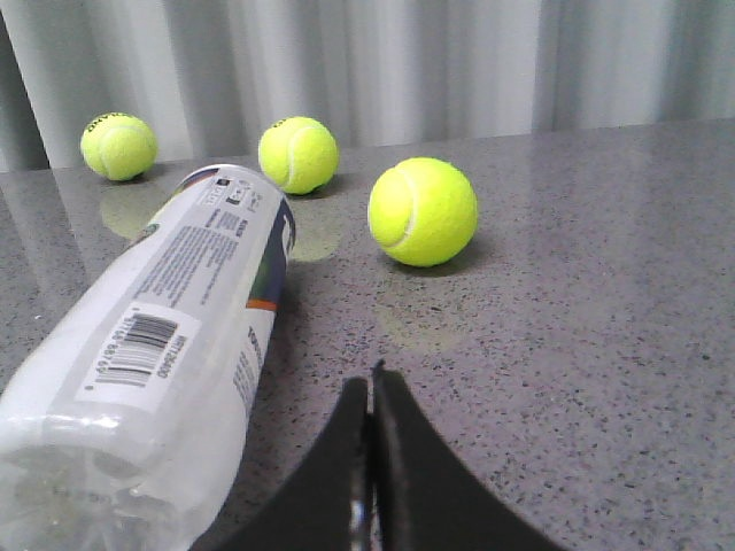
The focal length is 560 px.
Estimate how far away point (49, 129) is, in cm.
62.9
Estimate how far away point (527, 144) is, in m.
0.610
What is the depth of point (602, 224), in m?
0.382
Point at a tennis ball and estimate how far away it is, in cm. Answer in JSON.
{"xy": [422, 207], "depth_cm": 31.3}
